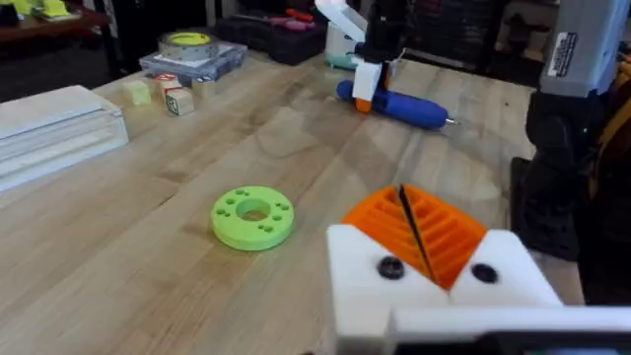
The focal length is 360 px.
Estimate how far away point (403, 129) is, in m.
0.616
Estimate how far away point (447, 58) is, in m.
1.766
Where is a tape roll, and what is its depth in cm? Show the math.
Position in the image: (189, 45)
Edge pixels: (159, 46), (216, 46)
Size in the image = 216 − 159 = 57 px
Physical size ≈ 10.5 cm
Depth = focal length × physical size / size in the image = 360 × 10.5 / 57 = 66.3 cm
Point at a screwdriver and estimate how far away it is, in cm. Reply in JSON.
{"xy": [408, 108], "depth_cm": 61.0}
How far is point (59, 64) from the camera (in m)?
2.753
